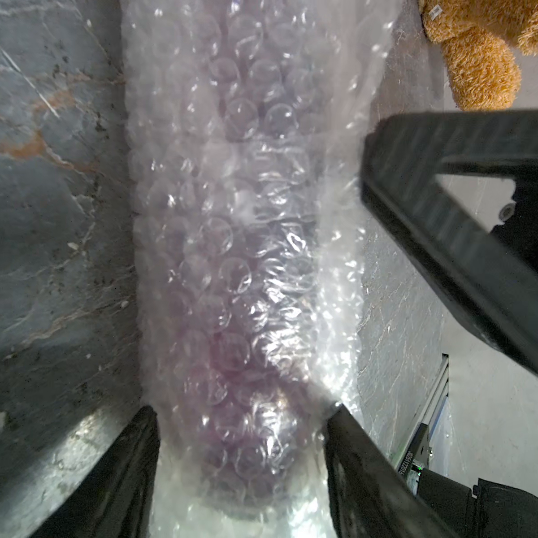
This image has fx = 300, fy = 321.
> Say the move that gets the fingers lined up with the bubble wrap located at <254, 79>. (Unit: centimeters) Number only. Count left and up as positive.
(-0.4, 9.1)
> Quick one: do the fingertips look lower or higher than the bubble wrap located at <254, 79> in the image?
lower
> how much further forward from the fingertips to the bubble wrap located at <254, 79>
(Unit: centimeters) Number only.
2.1
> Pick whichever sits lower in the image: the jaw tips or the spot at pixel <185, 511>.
the spot at pixel <185, 511>
